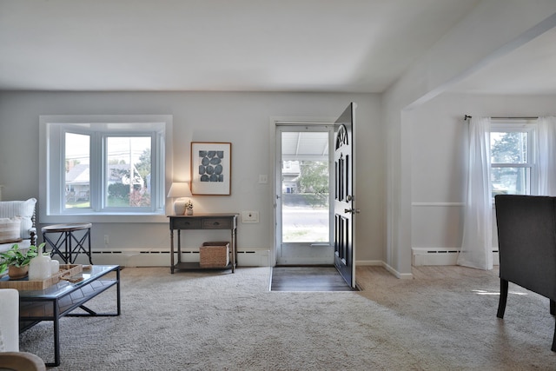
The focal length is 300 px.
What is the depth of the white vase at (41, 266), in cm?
206.8
